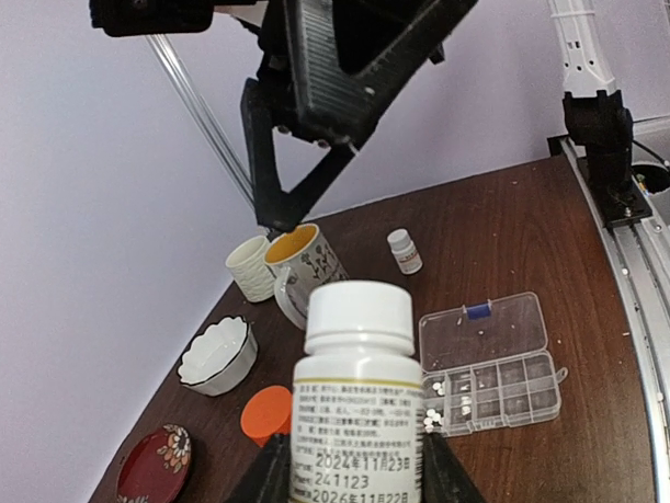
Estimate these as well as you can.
By my estimate, the white bottle at x=358, y=425 is seven centimetres from the camera.
The pills at x=433, y=418 appear at a camera distance of thirty-one centimetres.
The range offset of the spot at pixel x=56, y=71 beyond the spot at pixel x=374, y=330 is forty-six centimetres.
Depth comparison of the spot at pixel x=37, y=243 and the spot at pixel x=370, y=212: the farther is the spot at pixel x=370, y=212.
The z-distance from the camera to the spot at pixel x=224, y=60 is seventy-five centimetres.
The white bottle at x=358, y=425 and the pills at x=433, y=418 sit about twenty-eight centimetres from each other.
